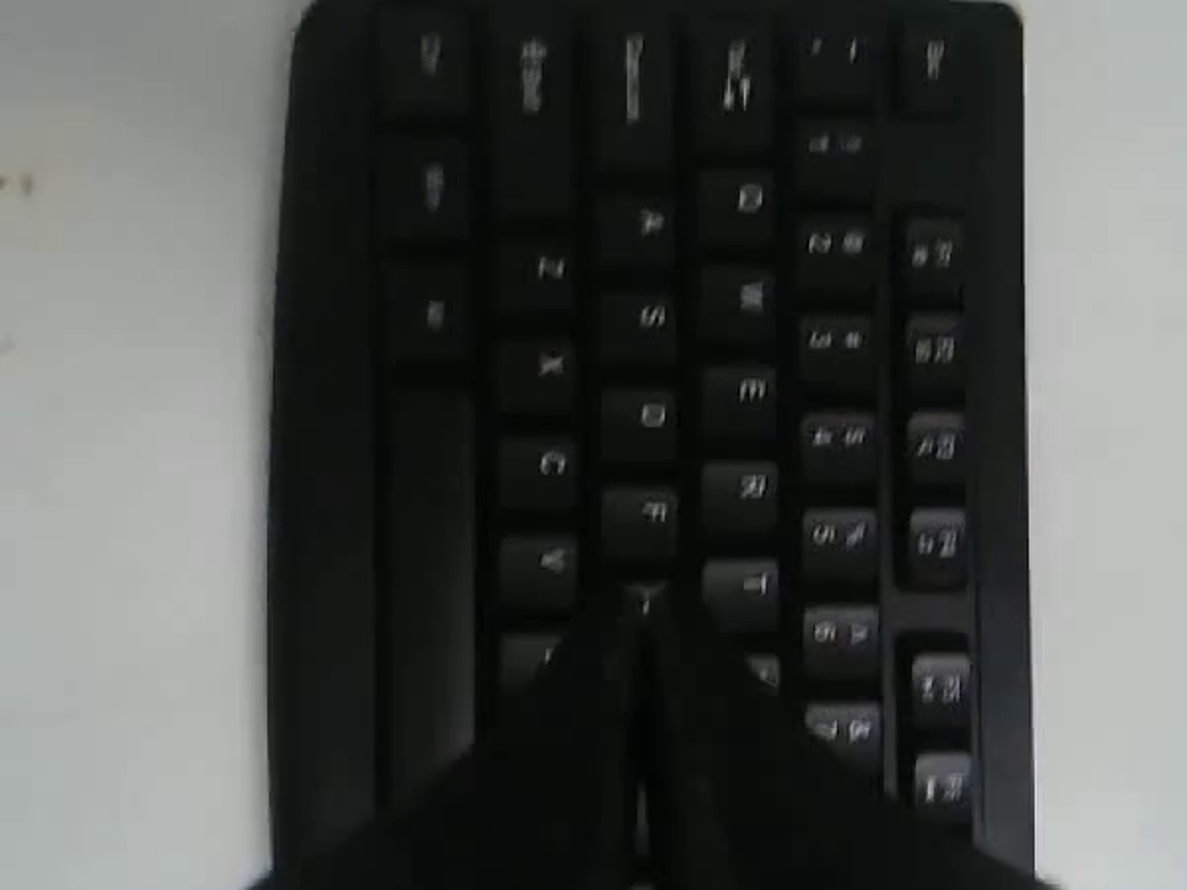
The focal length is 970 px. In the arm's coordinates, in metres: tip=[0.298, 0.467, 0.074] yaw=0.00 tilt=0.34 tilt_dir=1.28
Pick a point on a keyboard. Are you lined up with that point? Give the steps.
Keyboard: at (653, 277)
Where the gripper would land: (599, 603)
Error right in the picture ≈ 0.009 m
Error up in the picture ≈ 0.062 m
Picture right, in the arm's axes = (cos(yaw), sin(yaw)) = (cos(0.00), sin(0.00)) = (1.000, 0.000)
Picture up, in the arm's axes = (-sin(yaw), cos(yaw)) = (0.000, 1.000)
Move = error right · picture right + error up · picture up = 0.009 · (1.000, 0.000) + 0.062 · (0.000, 1.000) = (0.009, 0.062) m
Goal = tip + move = (0.298, 0.467) + (0.009, 0.062) = (0.307, 0.529) m
Length of the move = √(0.009² + 0.062²) = 0.063 m
Lined up (within 0.02 m)? 0.063 ≥ 0.02, so no
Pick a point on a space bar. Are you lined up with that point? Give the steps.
Space bar: at (428, 657)
Where the gripper would land: (599, 603)
Error right in the picture ≈ -0.031 m
Error up in the picture ≈ -0.010 m
Picture right, in the arm's axes = (cos(yaw), sin(yaw)) = (cos(0.00), sin(0.00)) = (1.000, 0.000)
Picture up, in the arm's axes = (-sin(yaw), cos(yaw)) = (0.000, 1.000)
Move = error right · picture right + error up · picture up = -0.031 · (1.000, 0.000) + (-0.010) · (0.000, 1.000) = (-0.031, -0.010) m
Goal = tip + move = (0.298, 0.467) + (-0.031, -0.010) = (0.267, 0.457) m
Length of the move = √((-0.031)² + (-0.010)²) = 0.033 m
Lined up (within 0.02 m)? 0.033 ≥ 0.02, so no
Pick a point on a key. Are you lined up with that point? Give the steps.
Key: at (424, 173)
Where the gripper would land: (599, 603)
Error right in the picture ≈ -0.034 m
Error up in the picture ≈ 0.079 m
Picture right, in the arm's axes = (cos(yaw), sin(yaw)) = (cos(0.00), sin(0.00)) = (1.000, 0.000)
Picture up, in the arm's axes = (-sin(yaw), cos(yaw)) = (0.000, 1.000)
Move = error right · picture right + error up · picture up = -0.034 · (1.000, 0.000) + 0.079 · (0.000, 1.000) = (-0.034, 0.079) m
Goal = tip + move = (0.298, 0.467) + (-0.034, 0.079) = (0.264, 0.546) m
Length of the move = √((-0.034)² + 0.079²) = 0.086 m
Lined up (within 0.02 m)? 0.086 ≥ 0.02, so no
